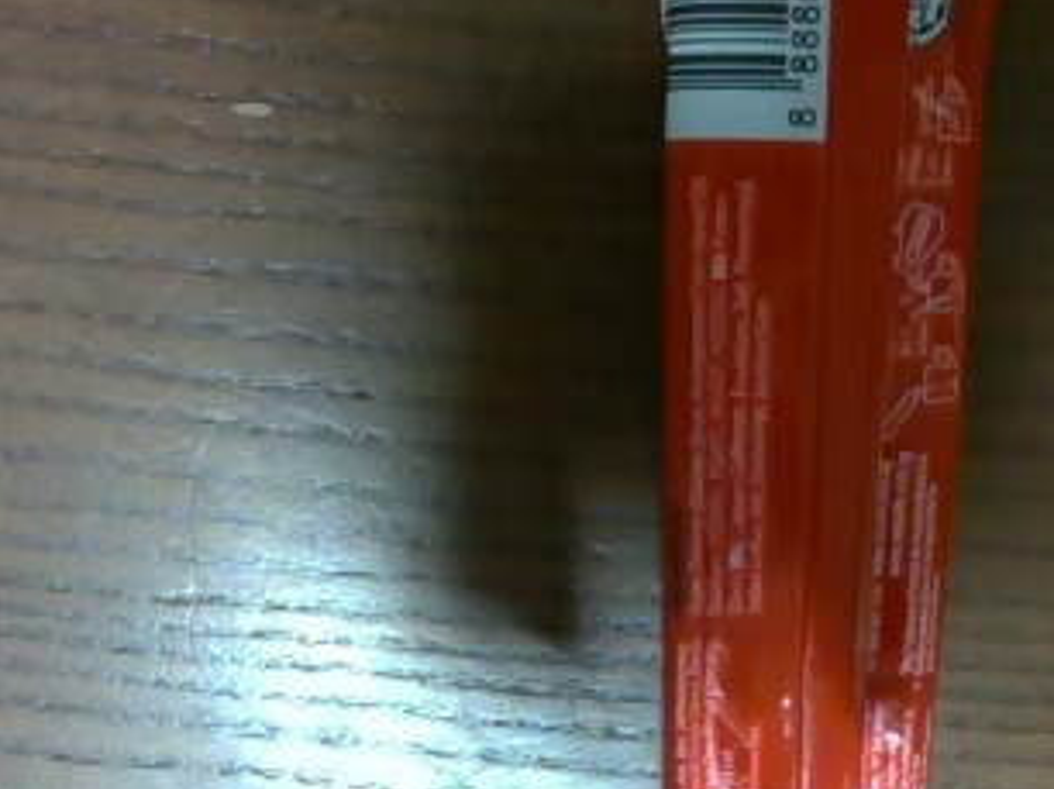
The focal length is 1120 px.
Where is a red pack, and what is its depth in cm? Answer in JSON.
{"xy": [831, 18], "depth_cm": 9.2}
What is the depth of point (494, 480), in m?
0.11
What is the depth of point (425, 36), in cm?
10.0
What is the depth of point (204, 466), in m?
0.11
